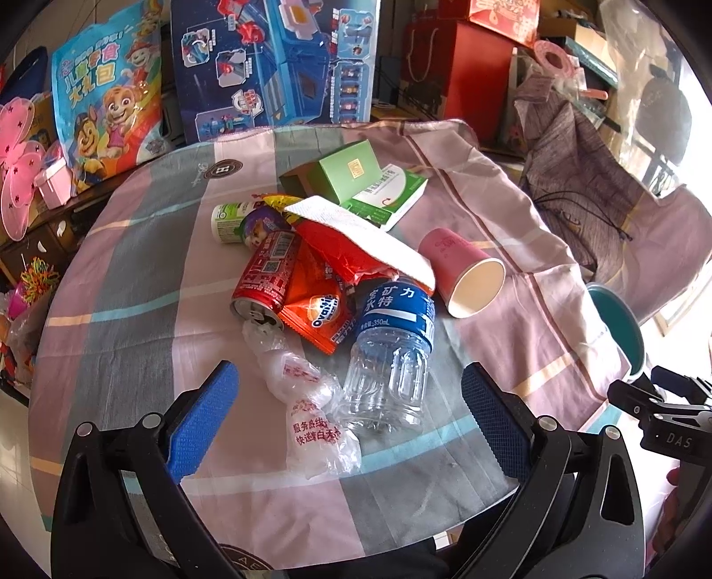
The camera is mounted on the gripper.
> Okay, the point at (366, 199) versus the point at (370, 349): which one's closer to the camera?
The point at (370, 349)
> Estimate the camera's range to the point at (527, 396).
21.2 centimeters
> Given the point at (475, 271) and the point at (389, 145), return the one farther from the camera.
The point at (389, 145)
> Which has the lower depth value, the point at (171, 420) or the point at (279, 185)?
The point at (171, 420)
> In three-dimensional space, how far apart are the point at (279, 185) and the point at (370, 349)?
34.0 centimeters
